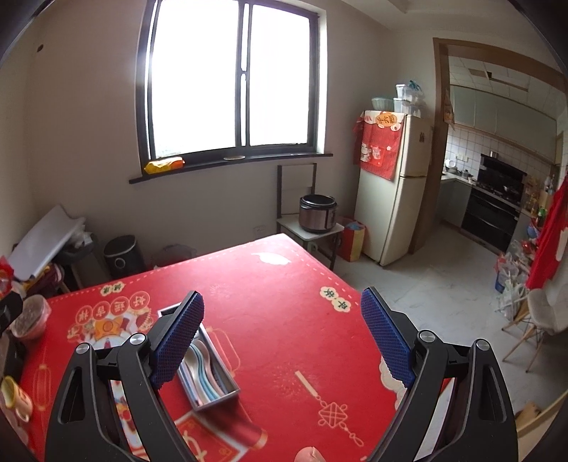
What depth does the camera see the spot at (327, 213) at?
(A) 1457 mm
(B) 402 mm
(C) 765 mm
A
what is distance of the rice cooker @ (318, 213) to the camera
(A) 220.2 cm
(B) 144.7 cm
B
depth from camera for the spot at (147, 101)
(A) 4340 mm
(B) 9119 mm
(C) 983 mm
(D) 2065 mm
C
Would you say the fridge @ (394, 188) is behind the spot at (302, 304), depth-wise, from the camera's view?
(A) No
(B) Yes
B
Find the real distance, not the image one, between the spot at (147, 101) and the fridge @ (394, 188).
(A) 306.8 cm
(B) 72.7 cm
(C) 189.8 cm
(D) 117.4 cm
C
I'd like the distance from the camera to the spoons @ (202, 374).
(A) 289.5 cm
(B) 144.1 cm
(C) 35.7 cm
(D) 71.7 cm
C
